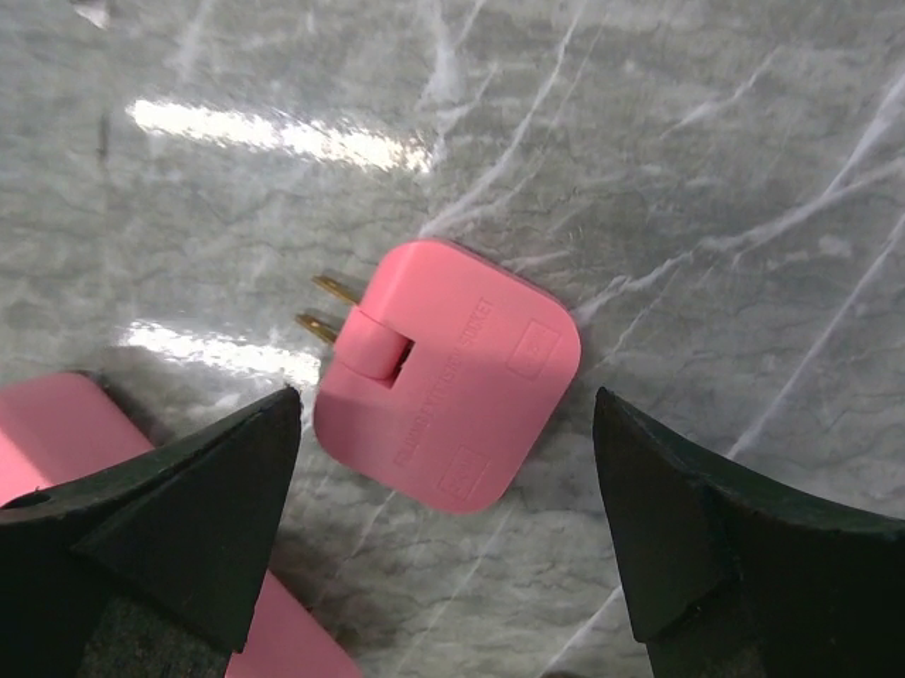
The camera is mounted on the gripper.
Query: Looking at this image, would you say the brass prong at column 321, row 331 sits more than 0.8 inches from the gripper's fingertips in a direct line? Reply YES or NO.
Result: YES
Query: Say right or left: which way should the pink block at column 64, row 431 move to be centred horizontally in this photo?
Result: right
